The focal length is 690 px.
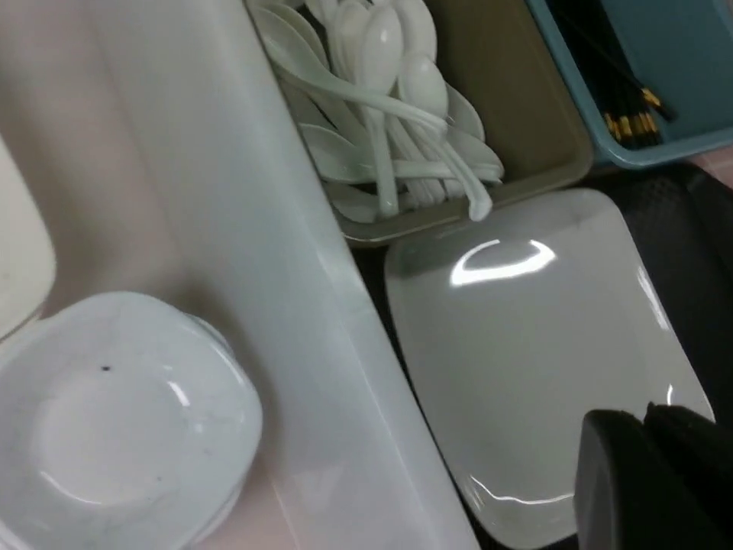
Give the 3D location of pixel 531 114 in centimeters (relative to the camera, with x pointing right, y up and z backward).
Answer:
(12.5, 12.1, -52.0)

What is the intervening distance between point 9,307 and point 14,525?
0.106m

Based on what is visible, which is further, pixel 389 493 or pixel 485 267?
pixel 485 267

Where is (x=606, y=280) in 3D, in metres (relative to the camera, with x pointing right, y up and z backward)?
(0.196, -0.005, -0.562)

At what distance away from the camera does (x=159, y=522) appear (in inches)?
13.44

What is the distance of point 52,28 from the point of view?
17.90 inches

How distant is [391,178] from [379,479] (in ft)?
0.712

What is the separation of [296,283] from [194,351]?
0.081m

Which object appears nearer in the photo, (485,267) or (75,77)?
(75,77)

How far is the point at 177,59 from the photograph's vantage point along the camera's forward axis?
365 millimetres

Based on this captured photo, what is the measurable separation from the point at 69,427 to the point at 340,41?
316 mm

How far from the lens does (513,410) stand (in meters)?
0.484

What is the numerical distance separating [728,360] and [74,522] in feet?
1.714

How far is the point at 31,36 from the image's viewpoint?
448 mm

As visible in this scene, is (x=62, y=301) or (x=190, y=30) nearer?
(x=190, y=30)

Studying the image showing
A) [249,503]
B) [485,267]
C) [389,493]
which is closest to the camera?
[389,493]

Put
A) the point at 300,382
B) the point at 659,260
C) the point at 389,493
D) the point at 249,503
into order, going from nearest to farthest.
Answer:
the point at 389,493 < the point at 300,382 < the point at 249,503 < the point at 659,260

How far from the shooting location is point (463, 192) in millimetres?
468

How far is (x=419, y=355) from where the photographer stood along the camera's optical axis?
1.509 feet

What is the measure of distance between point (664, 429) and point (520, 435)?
38.9 cm

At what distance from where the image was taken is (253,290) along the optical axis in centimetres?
36.8

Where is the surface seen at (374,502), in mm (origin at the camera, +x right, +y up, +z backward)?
(4, -106, -321)

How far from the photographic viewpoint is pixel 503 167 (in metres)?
0.541
